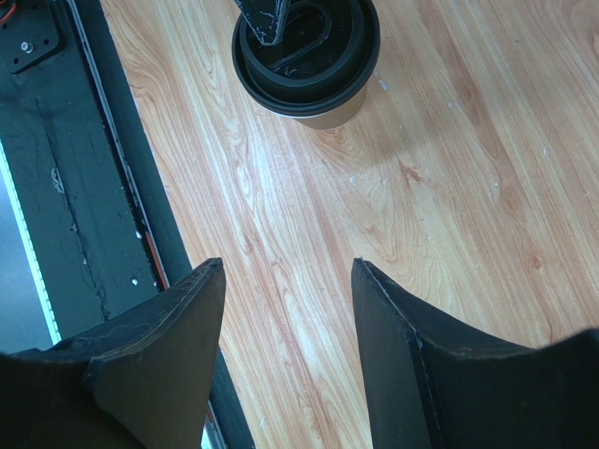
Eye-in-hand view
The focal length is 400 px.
[request] Given pixel (x=379, y=299) and pixel (x=256, y=45), return the one farther from the camera.
[reply] pixel (x=256, y=45)
[request] Range to pixel (x=0, y=27)?
[reply] 0.405 m
[request] From the camera, how far is pixel (x=276, y=306)?
[reply] 0.341 m
[request] Pixel (x=15, y=187) — depth?
[reply] 0.399 m
[request] I'd like the distance from the camera to pixel (x=293, y=228).
[reply] 0.339 m
